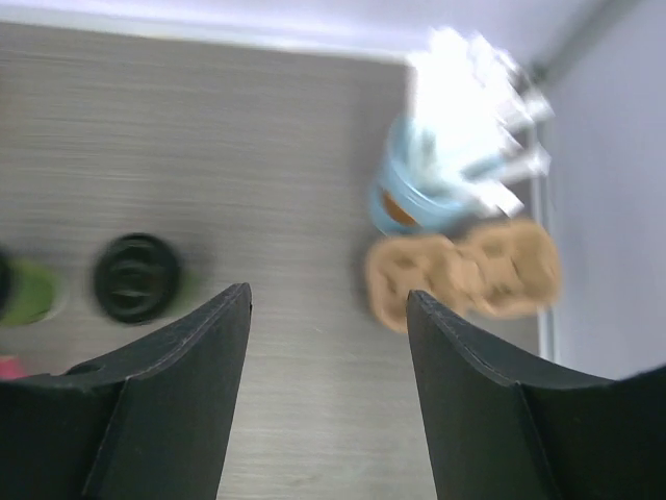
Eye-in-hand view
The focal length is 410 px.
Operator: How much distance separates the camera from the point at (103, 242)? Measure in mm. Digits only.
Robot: 496
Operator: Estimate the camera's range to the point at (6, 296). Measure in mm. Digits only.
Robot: 371
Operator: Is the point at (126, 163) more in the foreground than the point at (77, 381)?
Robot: no
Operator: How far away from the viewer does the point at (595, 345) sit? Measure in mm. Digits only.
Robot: 474
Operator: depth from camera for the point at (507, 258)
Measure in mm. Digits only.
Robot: 492
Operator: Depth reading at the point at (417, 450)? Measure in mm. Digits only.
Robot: 474
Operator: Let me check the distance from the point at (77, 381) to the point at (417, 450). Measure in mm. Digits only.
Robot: 486
